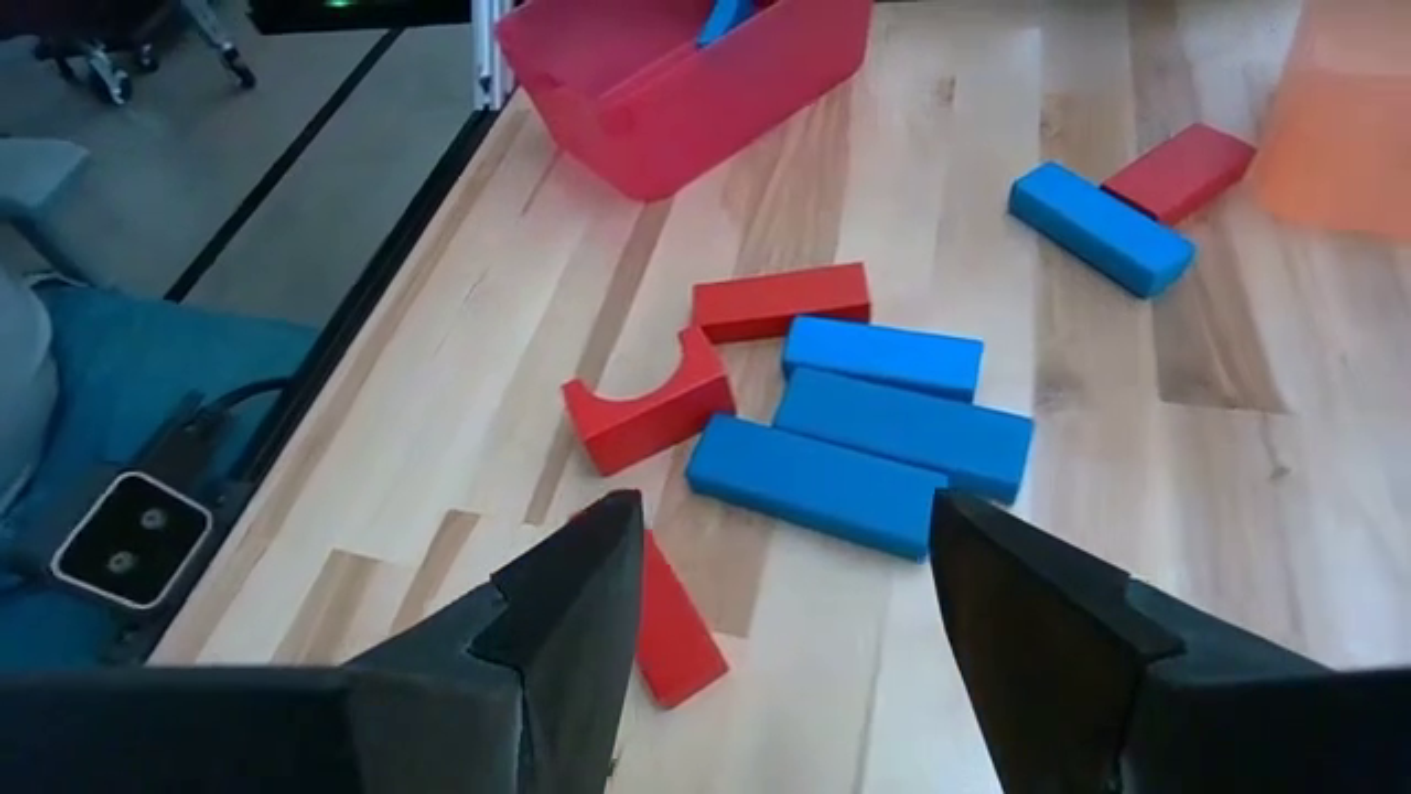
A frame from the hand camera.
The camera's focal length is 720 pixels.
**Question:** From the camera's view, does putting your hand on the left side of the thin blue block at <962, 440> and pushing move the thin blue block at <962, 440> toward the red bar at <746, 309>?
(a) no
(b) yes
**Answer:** (a) no

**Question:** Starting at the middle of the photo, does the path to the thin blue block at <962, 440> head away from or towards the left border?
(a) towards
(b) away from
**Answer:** (b) away from

